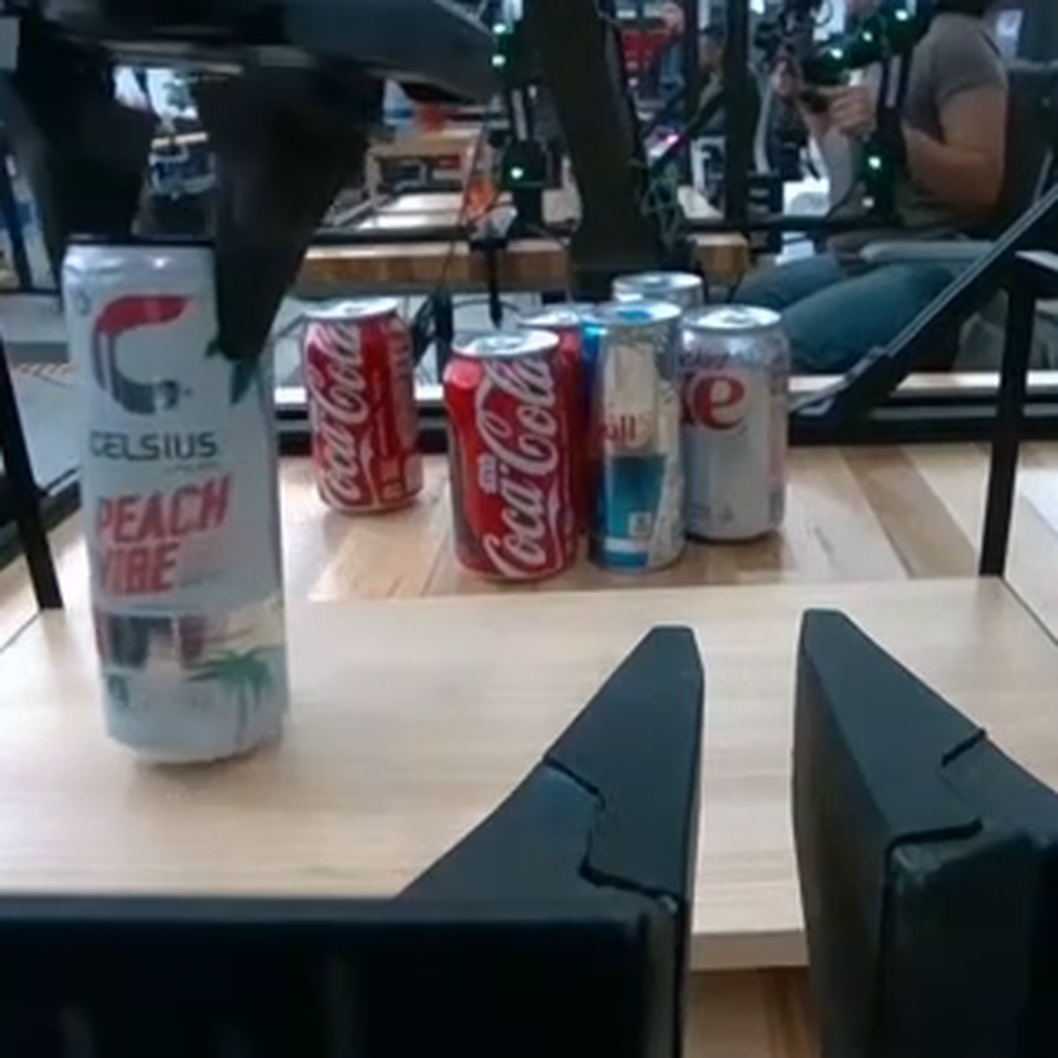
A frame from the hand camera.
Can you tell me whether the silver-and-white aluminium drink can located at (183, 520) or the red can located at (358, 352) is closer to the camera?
silver-and-white aluminium drink can
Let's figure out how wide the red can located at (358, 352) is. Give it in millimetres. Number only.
65
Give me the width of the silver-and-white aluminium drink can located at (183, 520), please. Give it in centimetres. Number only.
5.8
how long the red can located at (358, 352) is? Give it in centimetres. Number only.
12.8
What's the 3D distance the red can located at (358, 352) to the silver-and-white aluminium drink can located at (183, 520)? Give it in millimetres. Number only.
309
